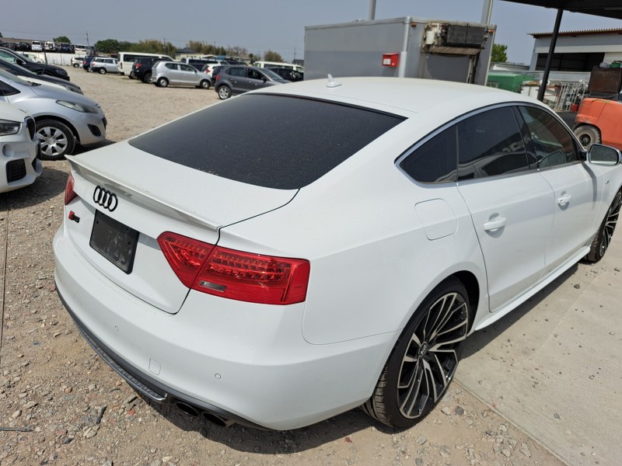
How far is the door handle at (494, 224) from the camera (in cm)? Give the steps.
Endpoints: (483, 230), (506, 219)
Real span: about 10.0 cm
Apparent span = sqrt((506 - 483)^2 + (230 - 219)^2) = 25 px
Focal length: about 430 px
Distance from the camera = focal length * real span / apparent span = 430 * 10.0 / 25 = 172.0 cm
